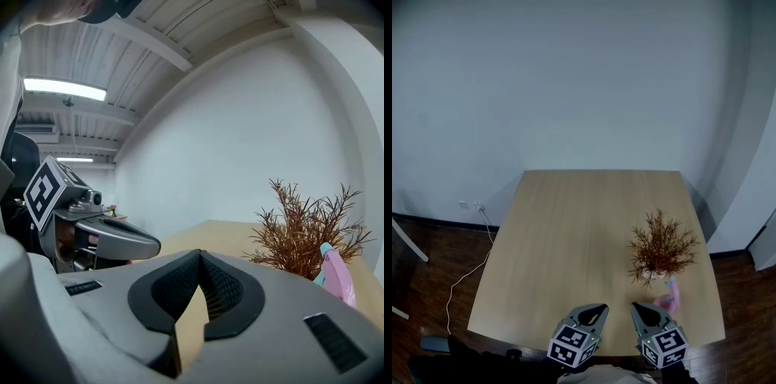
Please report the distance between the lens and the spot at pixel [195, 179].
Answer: 1208 millimetres
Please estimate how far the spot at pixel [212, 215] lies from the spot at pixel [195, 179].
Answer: 427 millimetres
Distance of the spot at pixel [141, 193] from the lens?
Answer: 2122 millimetres
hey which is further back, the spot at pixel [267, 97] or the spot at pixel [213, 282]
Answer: the spot at pixel [267, 97]
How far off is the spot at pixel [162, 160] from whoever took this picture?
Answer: 1605 millimetres
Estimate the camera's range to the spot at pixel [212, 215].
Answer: 1080 millimetres
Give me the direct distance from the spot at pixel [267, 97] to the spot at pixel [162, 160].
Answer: 1449 millimetres
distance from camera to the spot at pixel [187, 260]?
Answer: 87 millimetres
